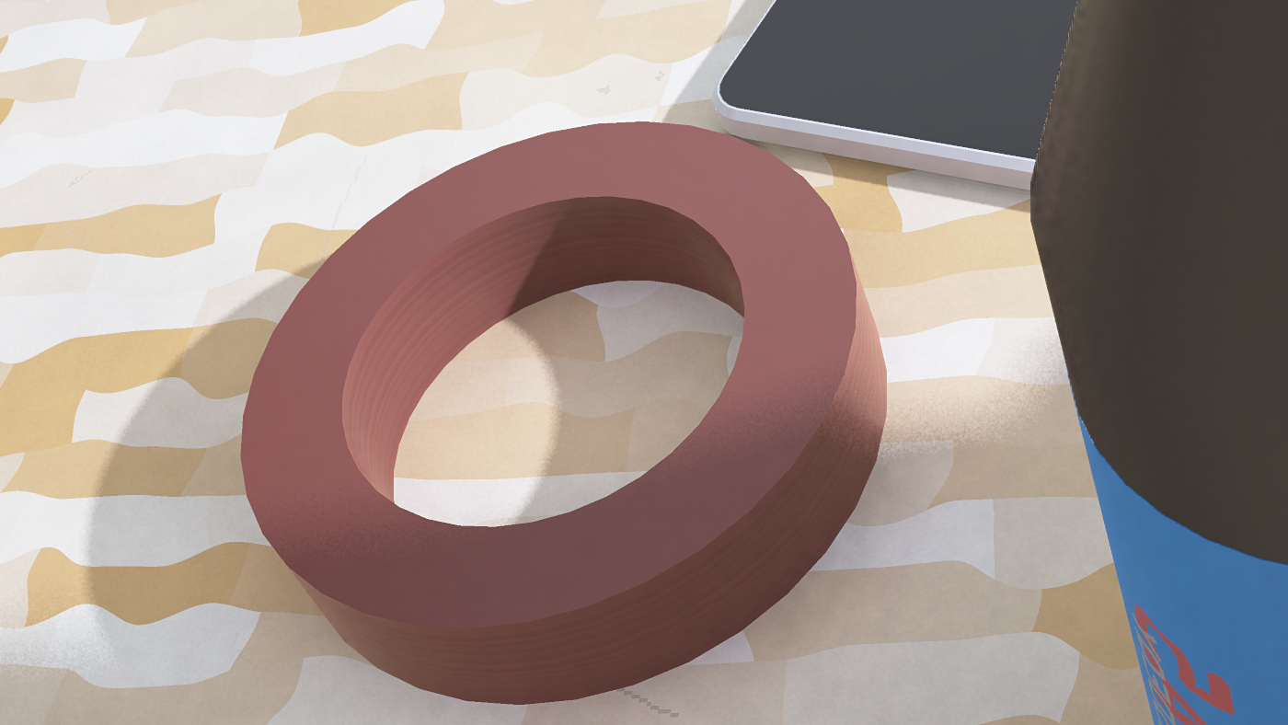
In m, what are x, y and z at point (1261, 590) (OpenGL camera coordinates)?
(0.058, -0.022, -0.196)

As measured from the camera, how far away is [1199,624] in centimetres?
20.9

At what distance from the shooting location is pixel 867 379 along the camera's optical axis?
35.6 cm

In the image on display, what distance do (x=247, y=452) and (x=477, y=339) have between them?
0.057 m

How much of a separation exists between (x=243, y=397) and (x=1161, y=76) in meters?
0.285

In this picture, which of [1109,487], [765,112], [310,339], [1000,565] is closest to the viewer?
[1109,487]

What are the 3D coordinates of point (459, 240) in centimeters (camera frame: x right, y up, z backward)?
(-3.5, 2.3, -39.6)

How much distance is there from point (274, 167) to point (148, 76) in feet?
0.197

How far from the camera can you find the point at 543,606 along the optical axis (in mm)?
332

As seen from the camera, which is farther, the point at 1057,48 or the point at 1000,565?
the point at 1057,48

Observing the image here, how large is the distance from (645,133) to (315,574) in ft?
0.355

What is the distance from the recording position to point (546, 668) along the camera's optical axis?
34.1 centimetres

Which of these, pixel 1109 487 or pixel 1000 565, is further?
pixel 1000 565

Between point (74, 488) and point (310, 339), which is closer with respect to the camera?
point (310, 339)

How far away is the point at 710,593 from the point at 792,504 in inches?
0.78

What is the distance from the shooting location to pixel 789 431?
33.9 centimetres

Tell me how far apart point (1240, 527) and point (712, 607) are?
15.8 centimetres

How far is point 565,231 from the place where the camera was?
40.0cm

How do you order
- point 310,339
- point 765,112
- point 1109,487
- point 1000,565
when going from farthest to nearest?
1. point 765,112
2. point 310,339
3. point 1000,565
4. point 1109,487

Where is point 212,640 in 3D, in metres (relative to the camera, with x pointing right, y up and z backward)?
(-0.080, -0.051, -0.381)

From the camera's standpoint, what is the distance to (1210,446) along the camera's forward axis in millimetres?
183

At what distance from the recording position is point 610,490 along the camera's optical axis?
375mm

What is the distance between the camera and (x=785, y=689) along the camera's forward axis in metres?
0.337
